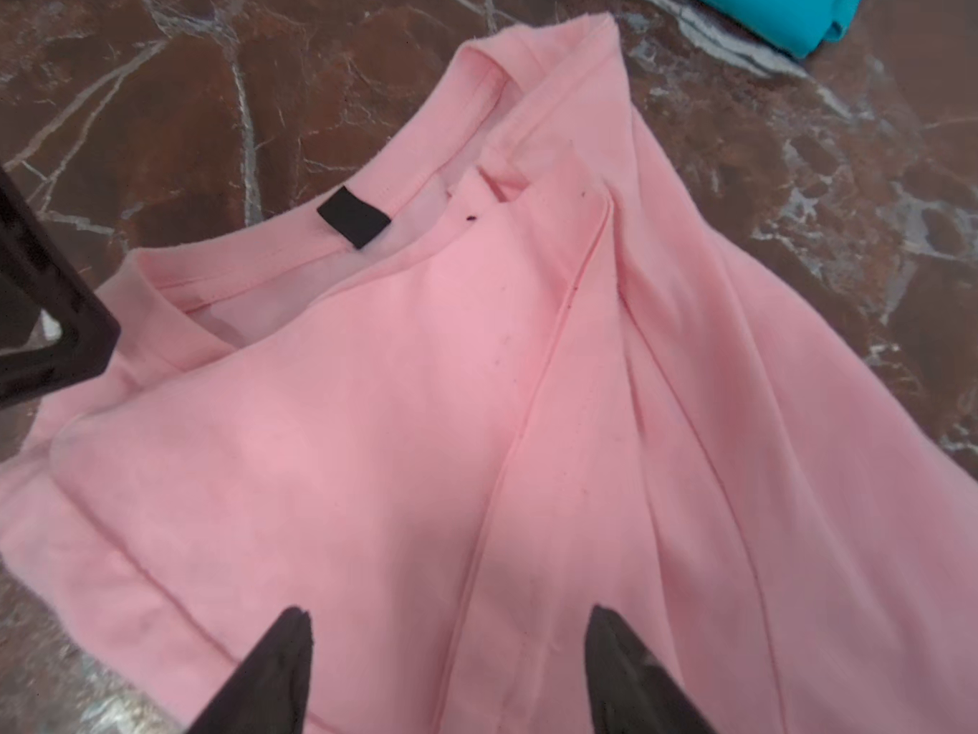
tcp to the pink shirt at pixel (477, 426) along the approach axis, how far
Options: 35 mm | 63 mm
63 mm

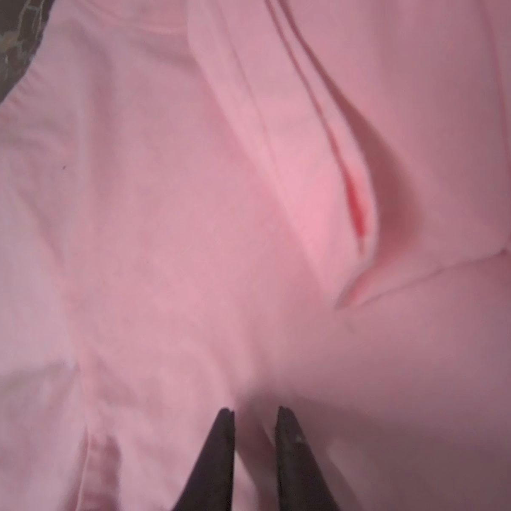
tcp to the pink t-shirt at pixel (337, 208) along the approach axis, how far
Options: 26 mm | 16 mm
26 mm

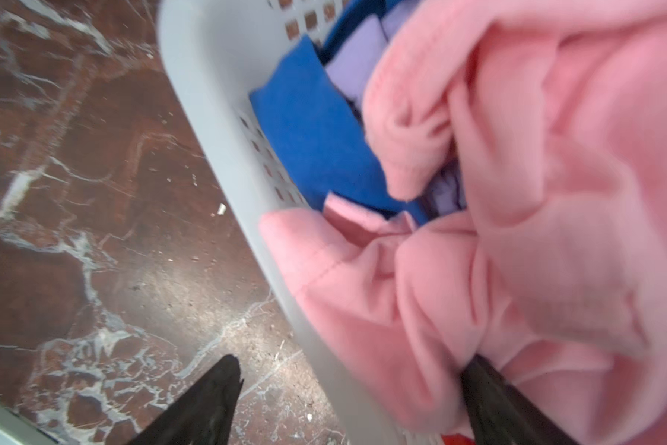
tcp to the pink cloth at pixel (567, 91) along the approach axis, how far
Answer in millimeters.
16 mm

